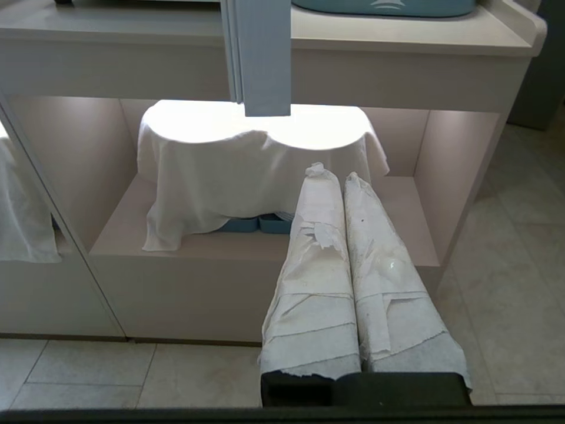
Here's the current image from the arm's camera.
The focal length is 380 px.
(1) Pixel (x=522, y=333) from pixel (x=238, y=353), distance, in mm?
Solution: 905 mm
(2) What's the distance to pixel (x=502, y=211) from the camera position, in mm?
Solution: 1541 mm
(3) Pixel (x=458, y=216) is how far from pixel (x=237, y=152), in mm?
Solution: 478 mm
(4) Compare pixel (x=237, y=152) with pixel (x=166, y=345): which one is closer to the camera?
Solution: pixel (x=237, y=152)
(5) What's the camera's distance to pixel (x=522, y=333), in mm?
Solution: 1175 mm
(6) From the camera's point of view, is pixel (x=238, y=353) or pixel (x=458, y=216) farther away?
Solution: pixel (x=238, y=353)
(7) depth from camera for pixel (x=218, y=245)
Answer in mm.
Solution: 922 mm
(8) Work out how far pixel (x=166, y=345) is from pixel (x=502, y=211). Answer in mm.
Solution: 1384 mm
